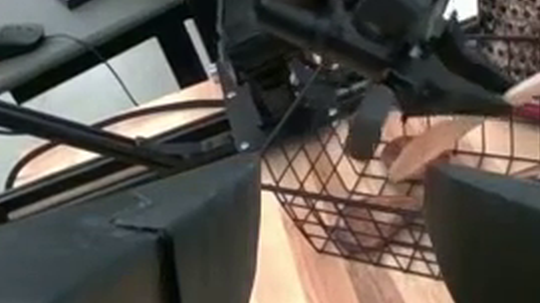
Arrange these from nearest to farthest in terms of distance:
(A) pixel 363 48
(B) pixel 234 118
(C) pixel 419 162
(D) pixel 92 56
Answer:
(A) pixel 363 48, (C) pixel 419 162, (B) pixel 234 118, (D) pixel 92 56

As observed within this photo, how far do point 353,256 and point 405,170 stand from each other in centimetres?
9.3

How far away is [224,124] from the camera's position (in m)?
0.803

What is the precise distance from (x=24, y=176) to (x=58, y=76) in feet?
0.634

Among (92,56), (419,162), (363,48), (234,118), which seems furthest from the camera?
(92,56)

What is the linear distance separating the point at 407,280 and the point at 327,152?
0.635ft

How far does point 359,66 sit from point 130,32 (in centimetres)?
60.2

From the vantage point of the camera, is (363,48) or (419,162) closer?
(363,48)

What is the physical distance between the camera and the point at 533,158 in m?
0.631

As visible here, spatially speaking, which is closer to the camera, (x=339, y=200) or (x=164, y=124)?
(x=339, y=200)

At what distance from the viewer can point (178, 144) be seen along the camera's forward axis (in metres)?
0.778

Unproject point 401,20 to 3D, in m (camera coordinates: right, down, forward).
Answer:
(0.092, -0.091, 0.440)

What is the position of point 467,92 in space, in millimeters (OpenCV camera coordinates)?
(144, -43, 466)

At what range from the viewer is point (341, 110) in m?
0.745

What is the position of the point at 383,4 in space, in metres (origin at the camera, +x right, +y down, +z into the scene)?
(0.079, -0.101, 0.437)

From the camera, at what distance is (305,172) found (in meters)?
0.713

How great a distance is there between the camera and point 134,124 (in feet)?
2.883

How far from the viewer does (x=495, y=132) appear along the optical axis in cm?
67.5

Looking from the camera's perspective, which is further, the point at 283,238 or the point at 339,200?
the point at 283,238

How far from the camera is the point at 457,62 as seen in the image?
1.578ft

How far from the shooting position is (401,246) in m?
0.604

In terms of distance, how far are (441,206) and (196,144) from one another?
68.5cm

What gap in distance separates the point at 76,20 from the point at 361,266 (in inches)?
26.14
